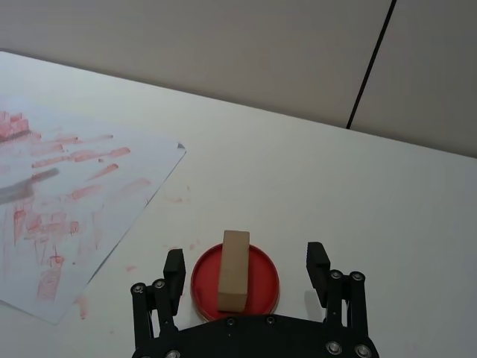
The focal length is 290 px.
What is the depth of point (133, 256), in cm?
23.5
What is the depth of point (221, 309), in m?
0.20
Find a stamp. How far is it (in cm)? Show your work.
Pixel: (234, 271)
Opposite edges: (219, 270), (247, 271)
Size in pixels = √((247 - 219)² + (271 - 270)²) = 28 px
True size ≈ 1.8 cm
Distance = focal length × true size / size in pixels = 290 × 1.8 / 28 = 18.6 cm
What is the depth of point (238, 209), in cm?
28.0
